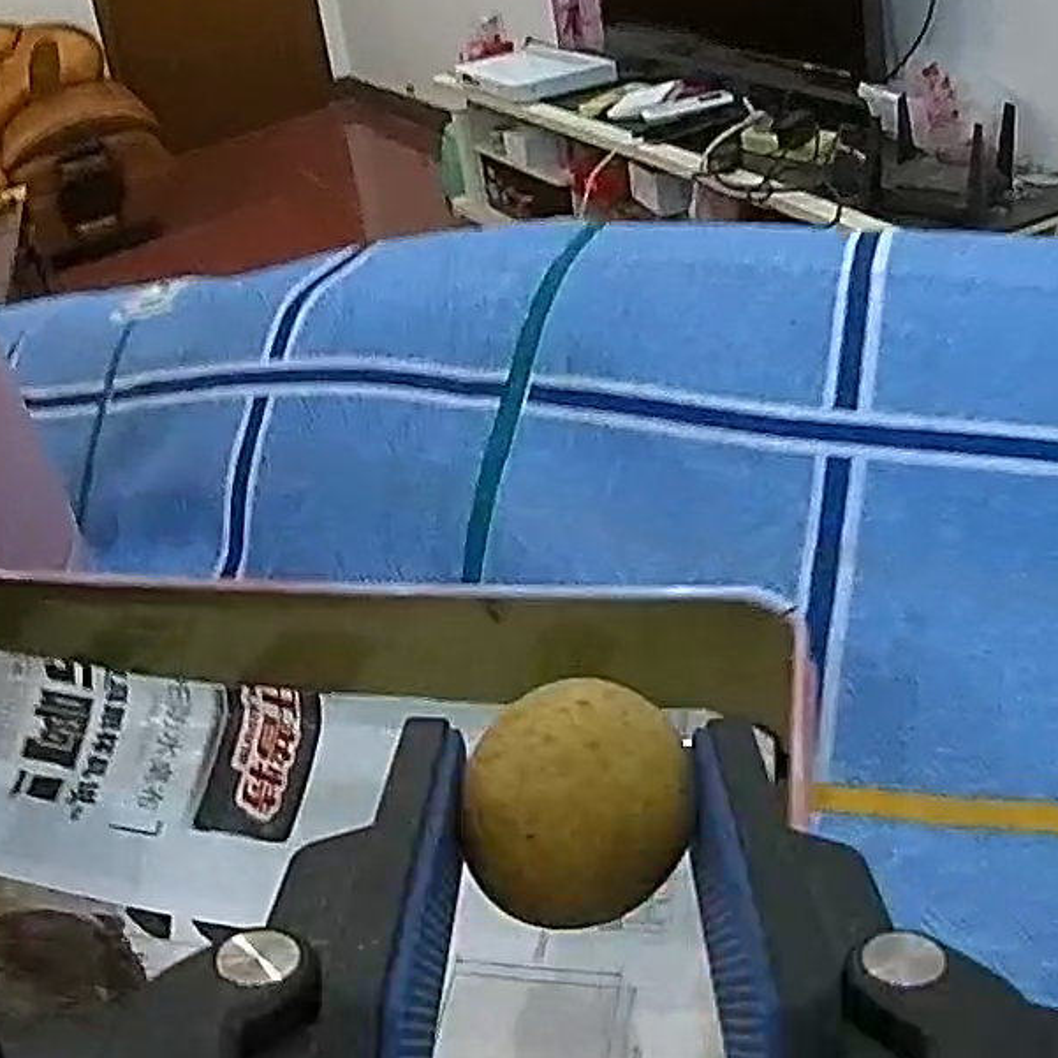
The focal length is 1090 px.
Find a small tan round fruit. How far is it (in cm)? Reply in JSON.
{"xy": [578, 782], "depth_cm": 10.6}
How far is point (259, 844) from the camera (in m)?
0.203
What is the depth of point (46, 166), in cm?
274.9
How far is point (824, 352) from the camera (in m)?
0.246
